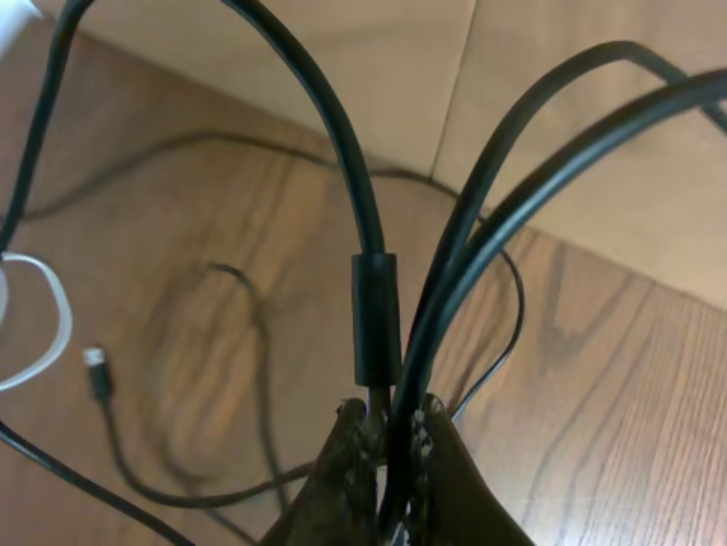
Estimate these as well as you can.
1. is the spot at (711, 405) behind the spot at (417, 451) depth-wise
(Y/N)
Y
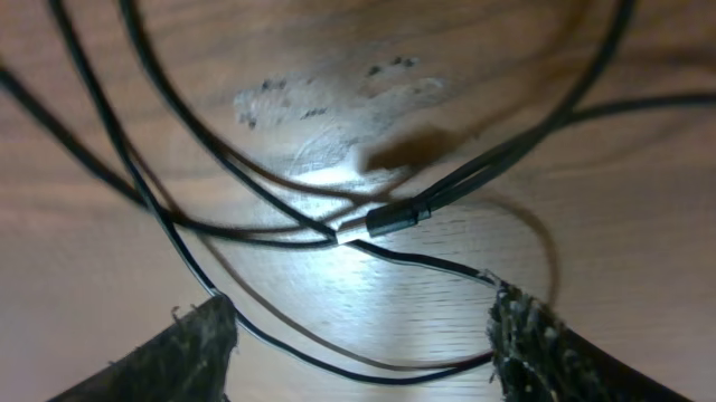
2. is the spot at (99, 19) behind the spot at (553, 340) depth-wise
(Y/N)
Y
